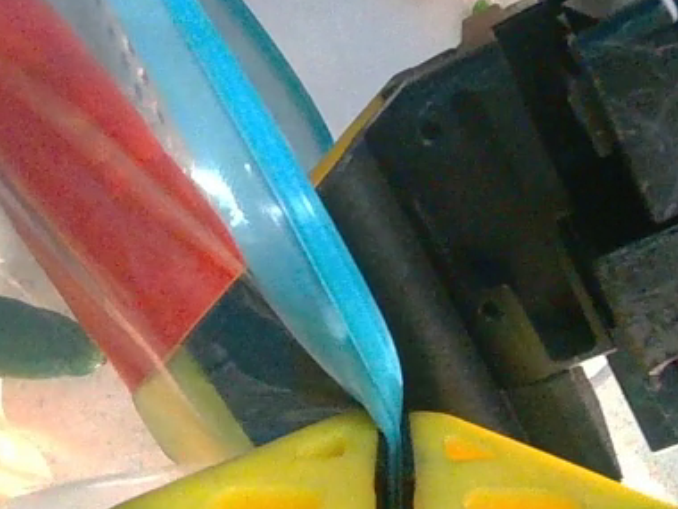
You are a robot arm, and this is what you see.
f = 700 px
Input: how to center the jaws on the zipper located at [245, 106]? left or right, up or down, how much
[inches]
Output: 1 inch to the left and 2 inches up, roughly.
